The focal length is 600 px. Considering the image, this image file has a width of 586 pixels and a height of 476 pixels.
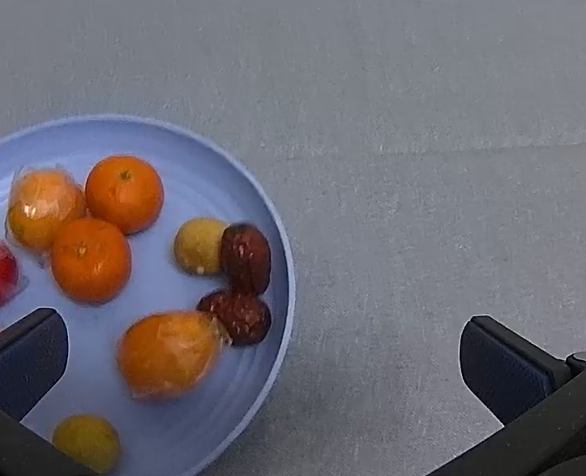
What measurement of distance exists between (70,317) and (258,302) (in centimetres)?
8.9

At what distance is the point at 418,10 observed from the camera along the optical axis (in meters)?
0.379

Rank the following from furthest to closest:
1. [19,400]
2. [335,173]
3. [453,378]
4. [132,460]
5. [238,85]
[238,85], [335,173], [453,378], [132,460], [19,400]

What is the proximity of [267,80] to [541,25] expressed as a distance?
19.3 cm

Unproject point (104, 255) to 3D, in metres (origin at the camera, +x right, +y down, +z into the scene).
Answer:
(-0.080, 0.008, 0.252)

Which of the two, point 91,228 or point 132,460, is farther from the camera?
point 91,228

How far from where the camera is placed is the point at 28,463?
0.063m

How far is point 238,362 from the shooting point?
24.1cm

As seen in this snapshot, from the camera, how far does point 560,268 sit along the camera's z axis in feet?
0.907

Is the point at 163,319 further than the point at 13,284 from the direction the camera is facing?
No

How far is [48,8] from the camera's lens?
391 millimetres

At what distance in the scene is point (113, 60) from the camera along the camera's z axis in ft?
1.182

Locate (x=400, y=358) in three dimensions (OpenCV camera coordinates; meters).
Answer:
(0.046, 0.052, 0.256)

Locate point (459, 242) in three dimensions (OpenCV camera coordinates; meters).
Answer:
(0.080, 0.003, 0.286)

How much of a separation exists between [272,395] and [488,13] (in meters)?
0.288

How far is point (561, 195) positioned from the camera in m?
0.298

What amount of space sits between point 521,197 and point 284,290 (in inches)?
5.47

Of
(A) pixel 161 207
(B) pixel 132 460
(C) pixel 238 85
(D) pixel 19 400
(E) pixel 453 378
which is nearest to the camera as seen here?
(D) pixel 19 400

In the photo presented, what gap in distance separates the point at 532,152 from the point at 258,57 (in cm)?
17.2

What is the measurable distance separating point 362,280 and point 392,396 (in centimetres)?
5.7

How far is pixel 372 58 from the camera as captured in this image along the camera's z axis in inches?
13.96

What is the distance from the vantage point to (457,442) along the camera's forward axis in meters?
0.235

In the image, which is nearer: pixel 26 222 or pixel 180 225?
pixel 26 222
